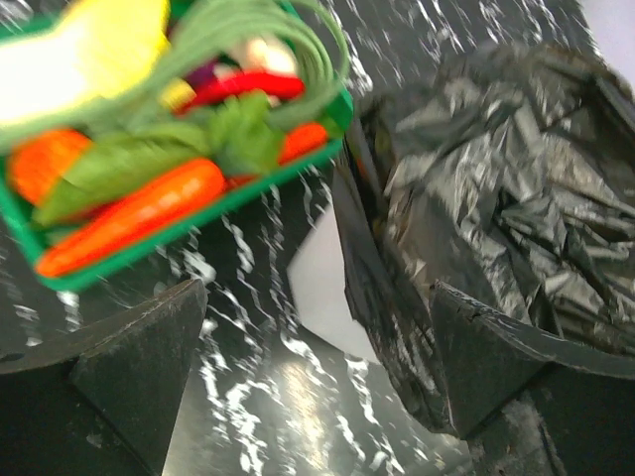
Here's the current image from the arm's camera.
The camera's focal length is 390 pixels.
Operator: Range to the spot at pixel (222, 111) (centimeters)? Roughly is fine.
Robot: Around 39 centimeters.
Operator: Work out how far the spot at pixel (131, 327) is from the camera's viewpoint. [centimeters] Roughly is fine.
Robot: Around 9 centimeters.
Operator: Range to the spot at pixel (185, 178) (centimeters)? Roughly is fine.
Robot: Around 37 centimeters.
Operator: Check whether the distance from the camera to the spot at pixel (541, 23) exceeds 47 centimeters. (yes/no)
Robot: Yes.
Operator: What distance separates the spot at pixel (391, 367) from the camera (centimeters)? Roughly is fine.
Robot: Around 19 centimeters.
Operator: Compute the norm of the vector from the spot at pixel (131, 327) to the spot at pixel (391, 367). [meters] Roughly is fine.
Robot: Around 0.13 meters.
